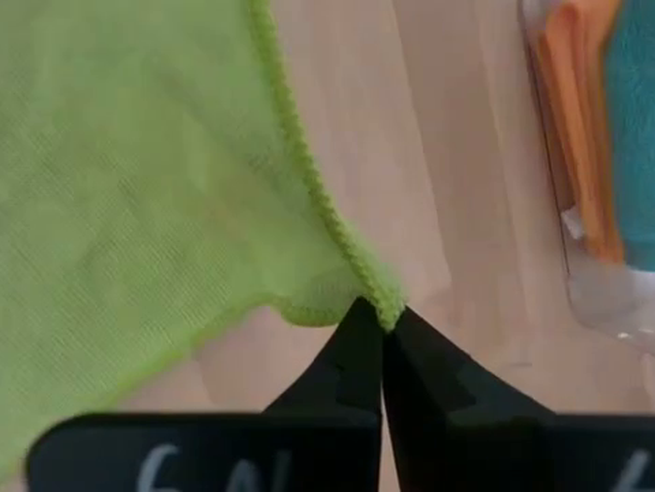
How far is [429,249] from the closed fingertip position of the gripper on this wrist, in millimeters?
142

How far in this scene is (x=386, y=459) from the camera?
0.816ft

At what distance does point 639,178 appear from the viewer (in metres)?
0.233

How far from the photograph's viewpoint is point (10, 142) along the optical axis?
0.166 metres

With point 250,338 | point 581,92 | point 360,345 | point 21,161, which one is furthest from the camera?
point 581,92

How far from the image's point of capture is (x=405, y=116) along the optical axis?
0.755 feet

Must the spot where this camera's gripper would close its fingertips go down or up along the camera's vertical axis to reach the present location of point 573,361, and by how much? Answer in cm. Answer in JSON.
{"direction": "down", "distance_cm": 5.9}

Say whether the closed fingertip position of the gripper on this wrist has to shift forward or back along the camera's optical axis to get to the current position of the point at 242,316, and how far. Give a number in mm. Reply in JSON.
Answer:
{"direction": "forward", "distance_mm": 96}

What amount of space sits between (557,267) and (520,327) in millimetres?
46

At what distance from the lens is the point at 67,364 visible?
17.5 centimetres

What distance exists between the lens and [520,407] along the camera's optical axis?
60 mm

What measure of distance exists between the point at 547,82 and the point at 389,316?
22.8cm

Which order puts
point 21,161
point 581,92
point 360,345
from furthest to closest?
point 581,92, point 21,161, point 360,345

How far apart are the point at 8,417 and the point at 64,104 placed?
121 mm

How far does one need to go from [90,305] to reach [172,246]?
0.038 m

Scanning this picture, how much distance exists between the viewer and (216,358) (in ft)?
0.682

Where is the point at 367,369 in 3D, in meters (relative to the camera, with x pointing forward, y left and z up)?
(0.071, -0.006, -0.020)

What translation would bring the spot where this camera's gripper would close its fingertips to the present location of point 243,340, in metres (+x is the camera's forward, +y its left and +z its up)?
(0.102, 0.053, -0.026)

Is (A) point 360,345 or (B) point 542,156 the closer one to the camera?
(A) point 360,345

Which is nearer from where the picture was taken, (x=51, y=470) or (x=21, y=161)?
(x=51, y=470)

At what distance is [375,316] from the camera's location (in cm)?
9.6

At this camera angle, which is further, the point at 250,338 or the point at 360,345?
the point at 250,338

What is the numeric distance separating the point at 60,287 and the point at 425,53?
201 mm

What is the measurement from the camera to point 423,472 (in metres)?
0.067

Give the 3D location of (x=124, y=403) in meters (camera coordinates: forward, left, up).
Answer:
(0.191, 0.087, -0.067)

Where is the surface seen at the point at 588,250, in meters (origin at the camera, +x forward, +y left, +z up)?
(0.275, -0.165, -0.003)
